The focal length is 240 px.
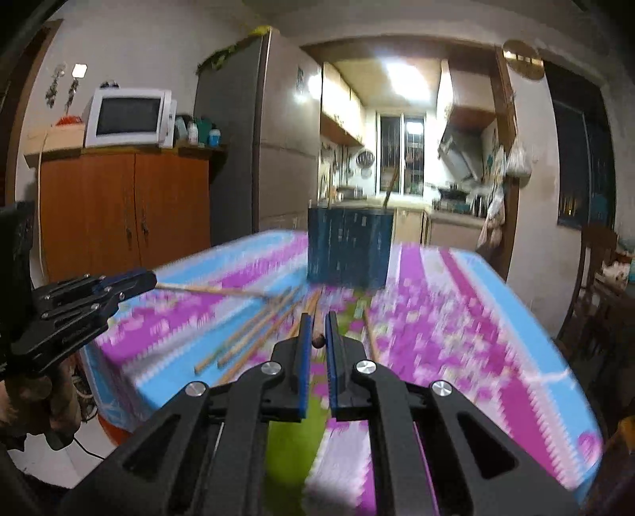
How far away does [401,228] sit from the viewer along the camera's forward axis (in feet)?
10.152

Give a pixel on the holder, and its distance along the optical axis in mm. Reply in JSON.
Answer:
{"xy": [349, 249], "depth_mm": 395}

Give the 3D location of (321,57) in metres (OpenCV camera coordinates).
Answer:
(0.024, -1.672, 1.464)

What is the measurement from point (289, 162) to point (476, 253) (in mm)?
1430

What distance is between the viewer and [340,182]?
3541 millimetres

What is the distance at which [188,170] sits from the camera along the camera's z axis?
3.048ft

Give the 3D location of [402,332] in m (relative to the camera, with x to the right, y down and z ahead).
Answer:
(0.106, 0.088, 0.288)

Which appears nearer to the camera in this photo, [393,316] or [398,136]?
[393,316]

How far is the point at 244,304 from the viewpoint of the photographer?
0.354 m

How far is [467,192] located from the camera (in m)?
1.965

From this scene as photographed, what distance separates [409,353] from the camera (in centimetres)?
24.6

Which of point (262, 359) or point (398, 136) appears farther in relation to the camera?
point (398, 136)

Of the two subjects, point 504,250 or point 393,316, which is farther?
point 504,250

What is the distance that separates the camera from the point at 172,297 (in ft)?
1.161

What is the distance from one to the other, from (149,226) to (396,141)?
3.583 meters

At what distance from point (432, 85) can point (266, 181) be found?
2.535 meters

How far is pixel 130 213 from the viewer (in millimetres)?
709

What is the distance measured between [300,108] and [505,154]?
1.335 metres
